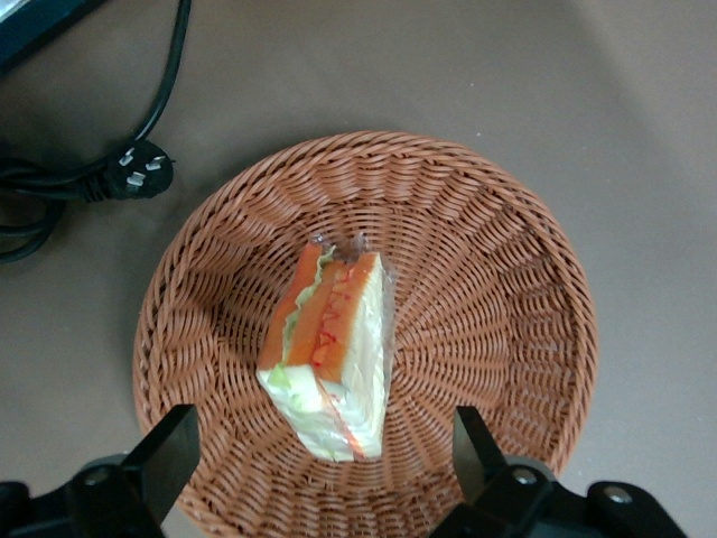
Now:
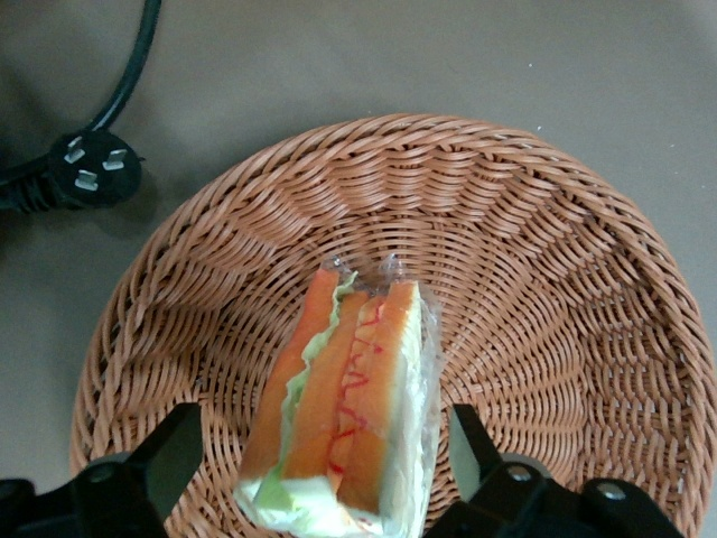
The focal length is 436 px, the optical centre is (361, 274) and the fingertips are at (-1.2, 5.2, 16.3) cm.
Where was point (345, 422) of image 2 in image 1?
[323, 339]
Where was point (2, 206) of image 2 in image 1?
[71, 197]
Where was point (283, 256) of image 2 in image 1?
[280, 234]
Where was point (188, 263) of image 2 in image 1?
[213, 239]
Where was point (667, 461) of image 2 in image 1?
[562, 384]
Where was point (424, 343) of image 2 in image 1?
[380, 295]
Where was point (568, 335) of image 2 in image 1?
[497, 295]
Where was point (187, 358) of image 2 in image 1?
[209, 310]
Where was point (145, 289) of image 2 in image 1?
[184, 257]
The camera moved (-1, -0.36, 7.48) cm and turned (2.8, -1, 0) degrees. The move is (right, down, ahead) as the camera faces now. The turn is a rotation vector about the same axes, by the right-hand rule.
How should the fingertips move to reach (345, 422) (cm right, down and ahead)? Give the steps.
In image 1: (323, 339)
Lens distortion: small
Corrected for the turn = (323, 339) rotated by (-2.8, 1, 0) degrees = (330, 361)
Disparity in y = 361 − 422 = -61 px
Pixels from centre = 361 − 274 = 87 px
Depth = (focal length × move down − pixels from centre × move ahead) ÷ disparity = (436 × (-0.36) − 87 × 7.48) ÷ (-61) = (-156.96 − 650.76) ÷ (-61) = -807.72 ÷ (-61) = 13.2 cm
Right of the camera = (x − centre x) × depth ÷ focal length = (345 − 361) × 13.2 ÷ 436 = -0.5 cm
Down from the camera = (y − centre y) × depth ÷ focal length = (422 − 274) × 13.2 ÷ 436 = 4.5 cm
From the fingertips = (right, down, depth) − fingertips = (-0.5, 4.5, 13.2) − (-1.2, 5.2, 16.3) = (0.7, -0.7, -3.1) cm
Would the fingertips close on that exact spot? maybe
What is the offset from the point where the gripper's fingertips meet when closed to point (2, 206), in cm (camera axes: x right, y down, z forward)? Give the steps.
In image 1: (71, 197)
Lens distortion: small
Corrected for the turn = (71, 197) rotated by (-2.8, 1, 0) degrees = (84, 220)
Disparity in x = 84 − 2 = 82 px
Pixels from centre = 84 − 361 = -277 px
Depth = (focal length × move right − pixels from centre × move ahead) ÷ disparity = (436 × (-1) − (-277) × 7.48) ÷ 82 = (-436 − (-2071.96)) ÷ 82 = 1635.96 ÷ 82 = 20.0 cm
Right of the camera = (x − centre x) × depth ÷ focal length = (2 − 361) × 20.0 ÷ 436 = -16.5 cm
Down from the camera = (y − centre y) × depth ÷ focal length = (206 − 274) × 20.0 ÷ 436 = -3.1 cm
From the fingertips = (right, down, depth) − fingertips = (-16.5, -3.1, 20.0) − (-1.2, 5.2, 16.3) = (-15.3, -8.3, 3.7) cm
Would the fingertips close on that exact spot? no
